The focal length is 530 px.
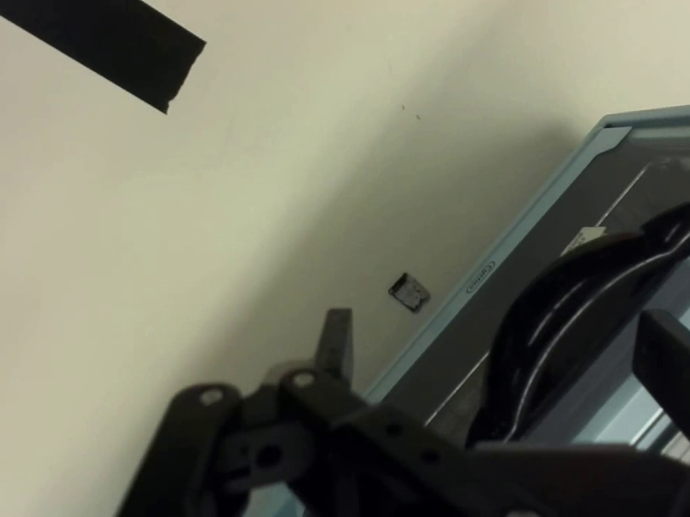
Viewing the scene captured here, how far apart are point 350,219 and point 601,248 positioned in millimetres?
192

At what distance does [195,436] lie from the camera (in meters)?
0.099

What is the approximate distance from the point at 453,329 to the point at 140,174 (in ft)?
0.707

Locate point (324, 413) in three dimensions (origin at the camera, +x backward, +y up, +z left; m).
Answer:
(-0.102, -0.030, 0.004)

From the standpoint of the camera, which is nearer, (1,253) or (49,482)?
(1,253)

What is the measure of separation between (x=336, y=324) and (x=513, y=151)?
10.50 inches

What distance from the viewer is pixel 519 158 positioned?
0.364m

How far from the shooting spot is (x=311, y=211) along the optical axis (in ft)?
1.170

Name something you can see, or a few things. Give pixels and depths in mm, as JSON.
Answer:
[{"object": "handle", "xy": [537, 316], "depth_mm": 192}]

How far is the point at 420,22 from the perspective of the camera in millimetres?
339

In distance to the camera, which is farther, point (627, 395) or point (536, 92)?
point (536, 92)

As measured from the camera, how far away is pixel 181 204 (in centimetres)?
34.8

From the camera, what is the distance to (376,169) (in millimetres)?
356

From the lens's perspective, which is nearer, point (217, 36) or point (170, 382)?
point (217, 36)

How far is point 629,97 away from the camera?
0.364m

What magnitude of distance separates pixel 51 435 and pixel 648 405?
14.37 inches

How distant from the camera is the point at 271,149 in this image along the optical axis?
1.135 feet

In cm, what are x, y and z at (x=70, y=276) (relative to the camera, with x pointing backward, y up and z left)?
(-35.0, -1.2, 17.3)
